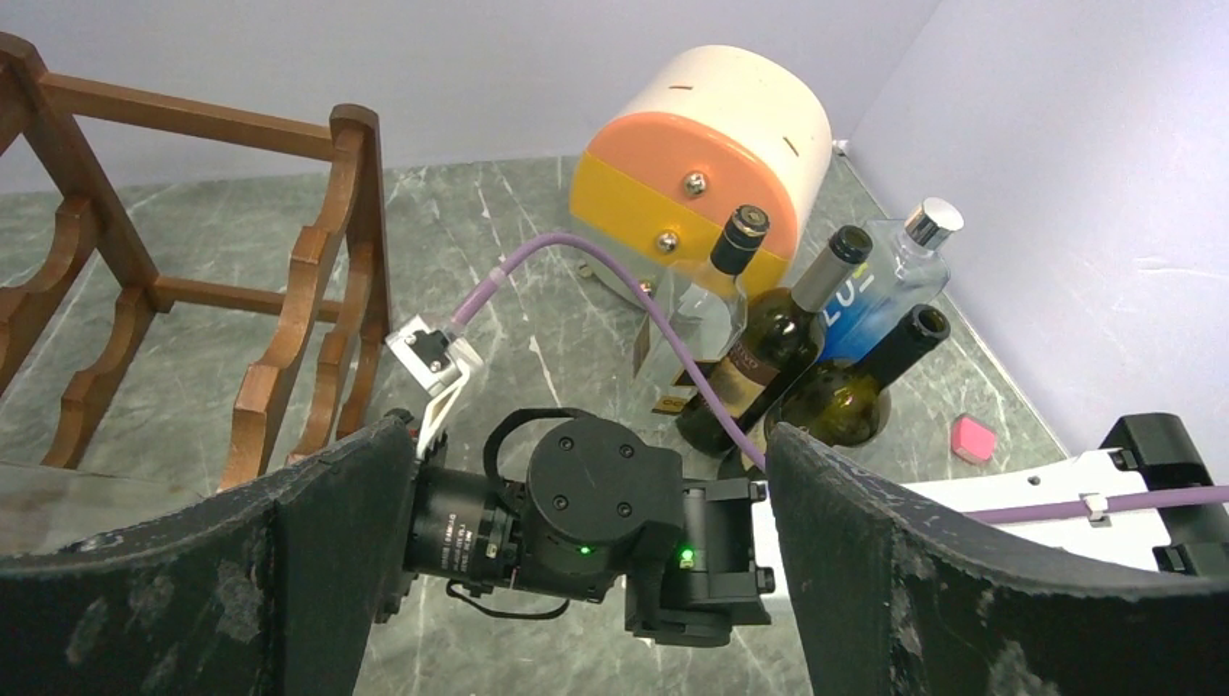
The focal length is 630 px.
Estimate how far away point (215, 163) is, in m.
0.679
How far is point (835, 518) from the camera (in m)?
0.101
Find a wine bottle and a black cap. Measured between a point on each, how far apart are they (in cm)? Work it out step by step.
Wine bottle: pixel (697, 290), depth ≈ 49.0 cm
Black cap: pixel (744, 231), depth ≈ 43.8 cm
Gap across the image ≈ 4.5 cm
Depth gap = 49.0 − 43.8 = 5.2 cm
Distance = √(gap across the image² + depth gap²) = √(4.5² + 5.2²) = 6.9 cm
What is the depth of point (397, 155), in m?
0.760
